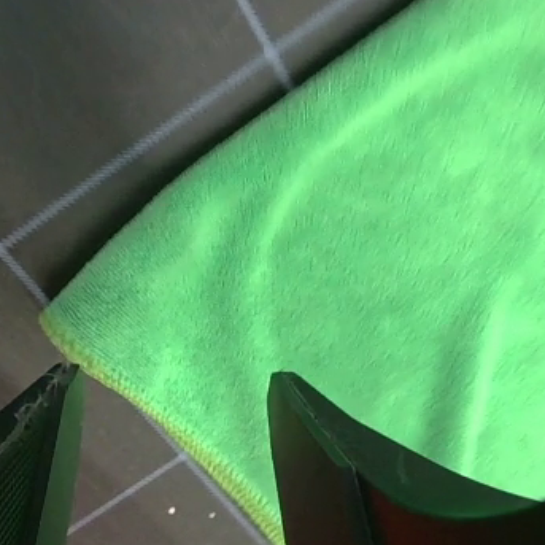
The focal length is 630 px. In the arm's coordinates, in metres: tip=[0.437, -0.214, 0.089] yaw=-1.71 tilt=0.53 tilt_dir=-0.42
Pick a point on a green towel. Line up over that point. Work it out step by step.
Green towel: at (447, 235)
Where the gripper would land: (147, 291)
Offset right in the picture ≈ 0.108 m
Offset up in the picture ≈ 0.013 m
Picture right, in the arm's axes = (cos(yaw), sin(yaw)) = (cos(-1.71), sin(-1.71)) = (-0.139, -0.990)
Picture up, in the arm's axes = (-sin(yaw), cos(yaw)) = (0.990, -0.139)
Move = offset right · picture right + offset up · picture up = 0.108 · (-0.139, -0.990) + 0.013 · (0.990, -0.139) = (-0.002, -0.109) m
Goal = tip + move = (0.437, -0.214) + (-0.002, -0.109) = (0.435, -0.323) m
Length of the move = √((-0.002)² + (-0.109)²) = 0.109 m
Lined up to begin with (within 0.02 m)? 0.109 ≥ 0.02, so no
